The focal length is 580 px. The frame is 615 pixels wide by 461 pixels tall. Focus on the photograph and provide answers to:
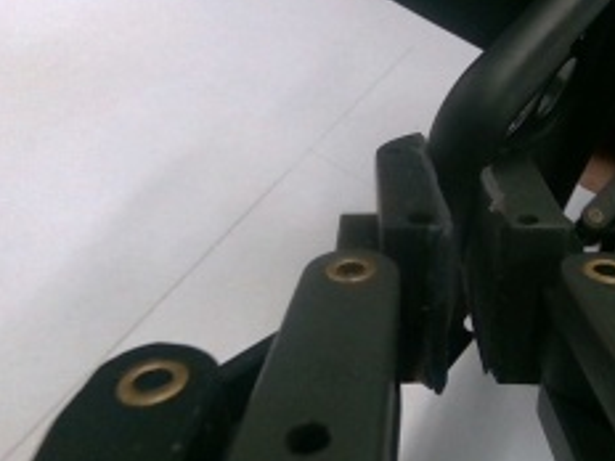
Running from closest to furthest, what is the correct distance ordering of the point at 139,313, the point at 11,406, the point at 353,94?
the point at 11,406, the point at 139,313, the point at 353,94

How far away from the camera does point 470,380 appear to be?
0.283 metres

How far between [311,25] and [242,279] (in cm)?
25.9

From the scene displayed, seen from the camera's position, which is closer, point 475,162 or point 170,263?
point 475,162

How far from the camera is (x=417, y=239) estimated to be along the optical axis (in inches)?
3.37

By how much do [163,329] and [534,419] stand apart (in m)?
0.184

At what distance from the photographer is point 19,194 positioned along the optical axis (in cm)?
29.6

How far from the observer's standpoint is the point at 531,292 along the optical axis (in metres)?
0.084

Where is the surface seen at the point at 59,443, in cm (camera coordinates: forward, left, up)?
(6.1, 2.4, -2.1)

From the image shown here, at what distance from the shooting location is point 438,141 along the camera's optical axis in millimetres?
103

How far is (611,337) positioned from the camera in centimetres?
6.2

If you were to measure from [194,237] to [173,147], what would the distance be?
6.6 centimetres

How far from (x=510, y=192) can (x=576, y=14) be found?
3.6 centimetres

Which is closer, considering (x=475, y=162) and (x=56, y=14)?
(x=475, y=162)

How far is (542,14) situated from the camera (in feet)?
0.319

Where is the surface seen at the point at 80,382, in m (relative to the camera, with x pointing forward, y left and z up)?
(0.243, 0.087, -0.060)

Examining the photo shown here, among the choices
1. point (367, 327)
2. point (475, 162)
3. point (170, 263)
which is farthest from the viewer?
point (170, 263)

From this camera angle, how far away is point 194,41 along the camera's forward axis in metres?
0.414

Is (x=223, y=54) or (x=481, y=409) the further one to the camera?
(x=223, y=54)

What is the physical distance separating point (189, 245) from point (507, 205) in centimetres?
23.0

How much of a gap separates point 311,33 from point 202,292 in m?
0.262

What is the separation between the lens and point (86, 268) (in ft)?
0.911

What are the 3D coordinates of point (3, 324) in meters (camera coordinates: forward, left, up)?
(0.252, 0.119, -0.038)
